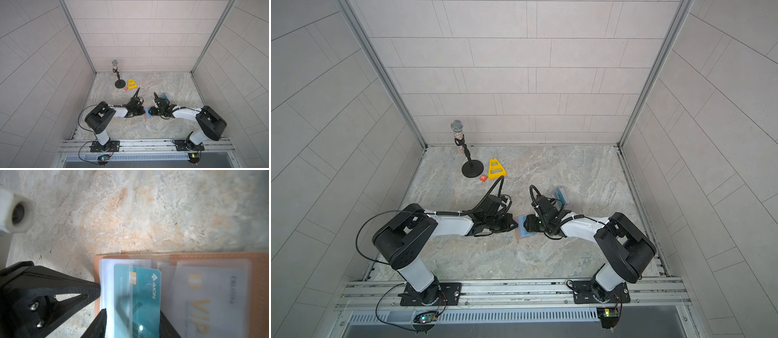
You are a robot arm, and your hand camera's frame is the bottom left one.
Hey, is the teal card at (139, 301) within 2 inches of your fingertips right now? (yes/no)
Yes.
